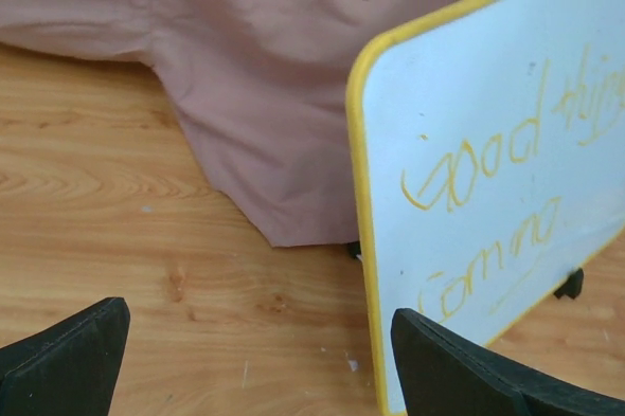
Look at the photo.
1. How far ahead of the fingertips, in the direction they point, is the whiteboard at x=524, y=181?
6.4 in
2. Find the left/right offset of the whiteboard at x=524, y=181 relative to the tips of the gripper.
right 7.0 in
